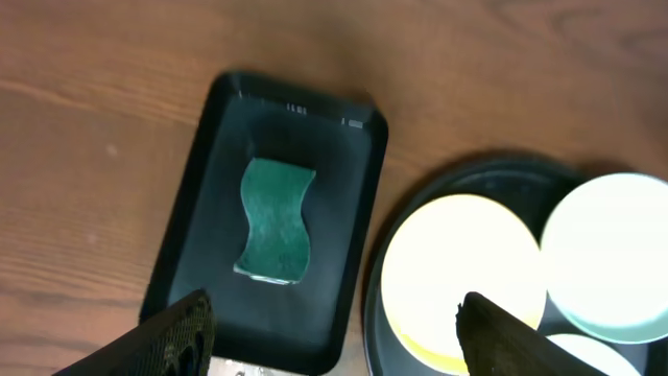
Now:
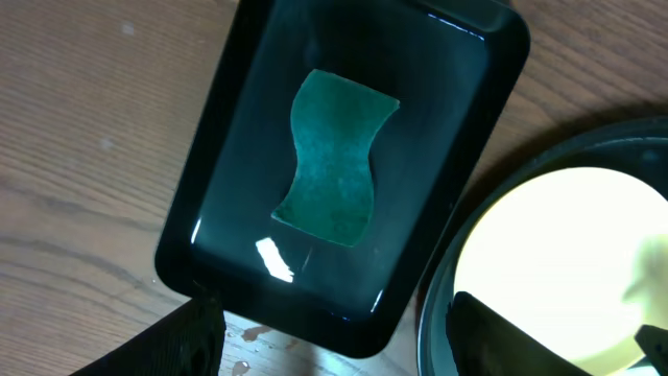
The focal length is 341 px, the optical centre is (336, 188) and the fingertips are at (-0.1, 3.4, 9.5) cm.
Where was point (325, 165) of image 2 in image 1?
[269, 223]
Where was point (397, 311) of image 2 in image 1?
[343, 327]
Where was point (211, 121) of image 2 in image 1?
[181, 206]
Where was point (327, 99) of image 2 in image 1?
[265, 176]
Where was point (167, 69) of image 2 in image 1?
[144, 174]
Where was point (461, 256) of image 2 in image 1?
[382, 278]
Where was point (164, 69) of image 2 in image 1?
[141, 175]
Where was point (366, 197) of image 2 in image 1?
[304, 242]
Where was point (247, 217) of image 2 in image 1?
[214, 275]
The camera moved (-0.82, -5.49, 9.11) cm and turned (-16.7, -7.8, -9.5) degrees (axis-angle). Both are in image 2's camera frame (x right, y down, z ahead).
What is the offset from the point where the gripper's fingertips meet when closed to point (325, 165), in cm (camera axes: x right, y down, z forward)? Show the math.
Match in image 1: (269, 223)
Lens distortion: small
Without the rotation = (269, 223) rotated by (16.7, 7.8, 9.5) degrees = (319, 115)
Disparity in y = 115 - 165 = -50 px
Pixels from centre = 115 - 188 = -73 px
Depth = (focal length * move down - pixels from centre * move ahead) / disparity = (341 * (-5.49) - (-73) * 9.11) / (-50) = (-1872.09 - (-665.03)) / (-50) = -1207.06 / (-50) = 24.1 cm
Right of the camera = (x - centre x) * depth / focal length = (325 - 336) * 24.1 / 341 = -0.8 cm
Down from the camera = (y - centre y) * depth / focal length = (165 - 188) * 24.1 / 341 = -1.6 cm
Offset = (right, down, depth) - fingertips = (-0.8, -1.6, 24.1) - (-0.1, 3.4, 9.5) = (-0.7, -5.0, 14.6) cm
Between the fingers? no
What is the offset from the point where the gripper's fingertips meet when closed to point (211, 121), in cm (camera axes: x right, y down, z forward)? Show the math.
Match in image 1: (181, 206)
Lens distortion: small
Without the rotation = (181, 206) rotated by (16.7, 7.8, 9.5) degrees = (237, 85)
Disparity in y = 85 - 121 = -36 px
Pixels from centre = 85 - 188 = -103 px
Depth = (focal length * move down - pixels from centre * move ahead) / disparity = (341 * (-5.49) - (-103) * 9.11) / (-36) = (-1872.09 - (-938.33)) / (-36) = -933.76 / (-36) = 25.9 cm
Right of the camera = (x - centre x) * depth / focal length = (211 - 336) * 25.9 / 341 = -9.5 cm
Down from the camera = (y - centre y) * depth / focal length = (121 - 188) * 25.9 / 341 = -5.1 cm
Offset = (right, down, depth) - fingertips = (-9.5, -5.1, 25.9) - (-0.1, 3.4, 9.5) = (-9.4, -8.5, 16.4) cm
Between the fingers? no
